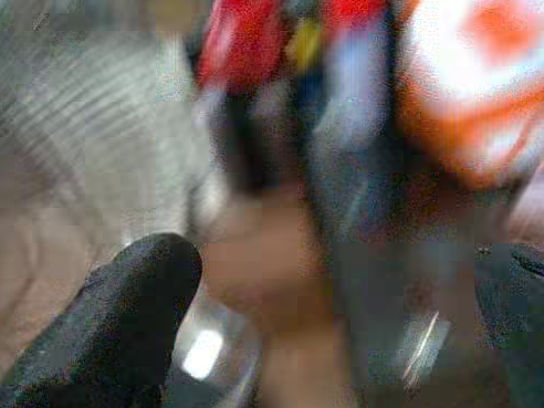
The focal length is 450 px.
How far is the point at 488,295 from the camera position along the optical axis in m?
0.094

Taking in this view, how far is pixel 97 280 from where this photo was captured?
0.078m

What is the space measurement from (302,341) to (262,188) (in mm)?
311

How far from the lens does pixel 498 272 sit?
0.298ft

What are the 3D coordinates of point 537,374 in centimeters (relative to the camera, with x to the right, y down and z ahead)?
(4.6, 2.9, 7.3)

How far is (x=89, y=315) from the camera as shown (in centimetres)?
6.9

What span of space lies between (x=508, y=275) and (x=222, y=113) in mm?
771

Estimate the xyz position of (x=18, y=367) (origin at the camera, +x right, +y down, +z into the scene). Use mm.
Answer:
(-34, 22, 61)

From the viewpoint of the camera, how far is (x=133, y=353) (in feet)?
0.236

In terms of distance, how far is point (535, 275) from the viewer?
0.257 feet

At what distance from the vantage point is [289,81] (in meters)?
0.927

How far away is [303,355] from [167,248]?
62.9 cm

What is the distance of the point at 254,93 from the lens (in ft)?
2.861

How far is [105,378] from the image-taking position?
65 mm

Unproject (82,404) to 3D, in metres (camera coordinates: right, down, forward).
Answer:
(-0.026, 0.027, 0.061)
